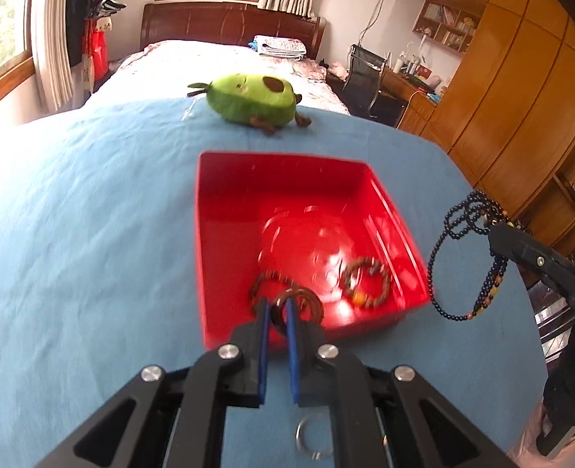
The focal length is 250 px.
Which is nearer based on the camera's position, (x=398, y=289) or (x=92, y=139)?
(x=398, y=289)

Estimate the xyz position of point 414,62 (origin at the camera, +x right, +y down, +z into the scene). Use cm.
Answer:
(158.7, -213.1, 224.7)

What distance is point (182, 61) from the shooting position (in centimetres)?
149.4

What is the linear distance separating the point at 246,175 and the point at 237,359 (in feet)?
0.96

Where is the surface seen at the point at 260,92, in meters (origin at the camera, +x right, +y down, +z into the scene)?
(-0.048, -0.270, 0.420)

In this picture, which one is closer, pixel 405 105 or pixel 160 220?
pixel 160 220

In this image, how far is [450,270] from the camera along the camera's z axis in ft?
1.26

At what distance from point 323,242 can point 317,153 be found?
0.21 metres

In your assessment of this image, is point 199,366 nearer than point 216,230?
Yes

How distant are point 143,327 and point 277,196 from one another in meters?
0.26

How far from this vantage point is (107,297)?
217 millimetres

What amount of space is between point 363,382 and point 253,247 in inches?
10.01

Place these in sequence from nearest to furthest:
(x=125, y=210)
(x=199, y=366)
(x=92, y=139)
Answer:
(x=199, y=366) → (x=125, y=210) → (x=92, y=139)

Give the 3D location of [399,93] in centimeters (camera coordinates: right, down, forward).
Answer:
(114.6, -143.7, 205.9)

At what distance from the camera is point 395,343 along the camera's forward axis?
27.6 cm

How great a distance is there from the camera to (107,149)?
350 mm

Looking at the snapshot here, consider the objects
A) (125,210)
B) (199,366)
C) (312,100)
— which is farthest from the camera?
(312,100)

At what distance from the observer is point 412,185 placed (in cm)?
50.7

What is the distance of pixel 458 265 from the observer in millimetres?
400

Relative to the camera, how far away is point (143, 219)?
0.29 m

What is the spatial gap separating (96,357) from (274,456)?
20.7 cm

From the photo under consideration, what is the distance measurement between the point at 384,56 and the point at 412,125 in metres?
1.17

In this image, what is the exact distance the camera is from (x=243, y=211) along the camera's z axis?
33.8 centimetres
